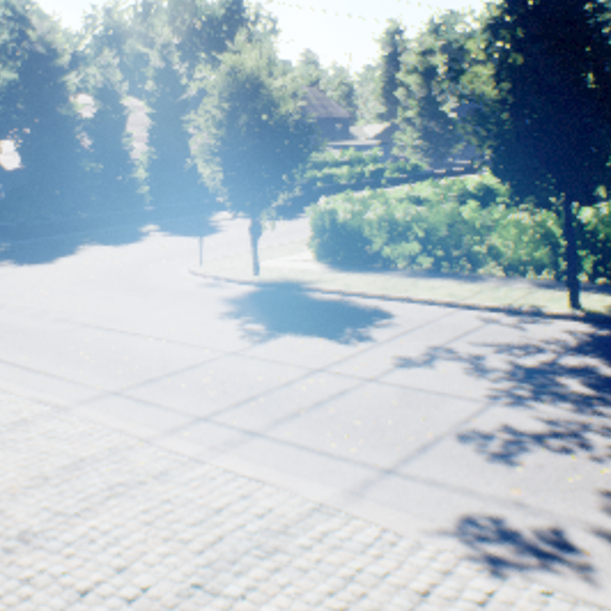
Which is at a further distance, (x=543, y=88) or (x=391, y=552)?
(x=543, y=88)

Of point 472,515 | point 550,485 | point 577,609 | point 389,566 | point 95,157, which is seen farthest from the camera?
point 95,157

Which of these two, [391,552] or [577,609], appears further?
[391,552]

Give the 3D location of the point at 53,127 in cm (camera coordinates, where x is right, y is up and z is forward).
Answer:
(-1236, 869, 3389)

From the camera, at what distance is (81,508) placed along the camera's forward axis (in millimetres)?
7747

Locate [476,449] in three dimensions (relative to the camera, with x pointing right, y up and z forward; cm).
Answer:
(184, -150, 945)

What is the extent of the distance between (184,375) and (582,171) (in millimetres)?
8858

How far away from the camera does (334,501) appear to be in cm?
809

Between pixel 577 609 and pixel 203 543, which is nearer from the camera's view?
pixel 577 609

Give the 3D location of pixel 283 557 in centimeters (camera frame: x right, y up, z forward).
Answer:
(-26, -206, 700)

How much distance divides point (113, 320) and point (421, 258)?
30.4ft

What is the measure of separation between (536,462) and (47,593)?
17.5 feet

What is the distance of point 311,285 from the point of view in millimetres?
19005

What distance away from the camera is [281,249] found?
84.6 feet

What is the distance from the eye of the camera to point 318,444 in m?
9.53

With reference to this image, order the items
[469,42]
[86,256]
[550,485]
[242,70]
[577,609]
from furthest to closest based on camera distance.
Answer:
[86,256] → [242,70] → [469,42] → [550,485] → [577,609]

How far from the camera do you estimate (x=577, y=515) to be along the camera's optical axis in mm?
7959

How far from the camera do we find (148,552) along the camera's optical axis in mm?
7020

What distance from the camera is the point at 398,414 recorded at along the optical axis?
10535 mm

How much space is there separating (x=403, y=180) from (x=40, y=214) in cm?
3354

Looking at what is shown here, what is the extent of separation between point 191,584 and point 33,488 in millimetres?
2553

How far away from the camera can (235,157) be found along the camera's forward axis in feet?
63.1

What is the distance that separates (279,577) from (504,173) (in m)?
11.3
